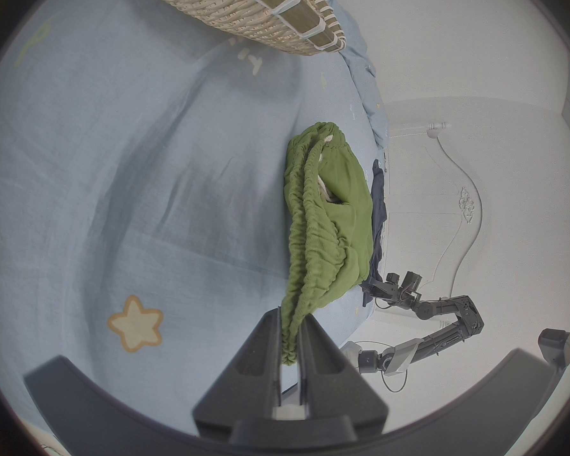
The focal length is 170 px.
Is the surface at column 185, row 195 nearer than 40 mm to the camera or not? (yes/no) No.
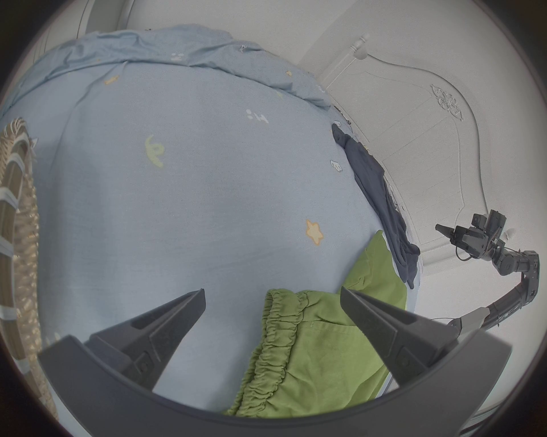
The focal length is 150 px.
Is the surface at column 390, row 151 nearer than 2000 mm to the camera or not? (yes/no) Yes.
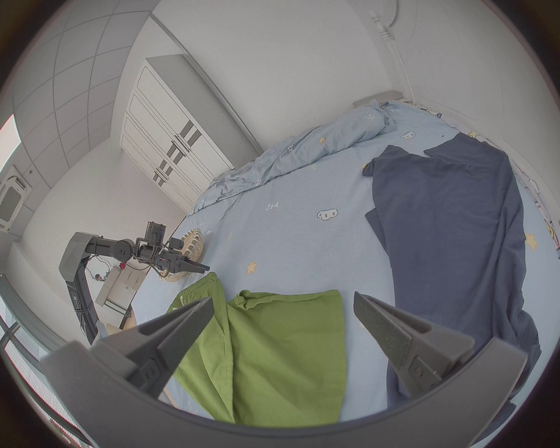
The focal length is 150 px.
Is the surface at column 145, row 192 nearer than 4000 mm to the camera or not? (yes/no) Yes.
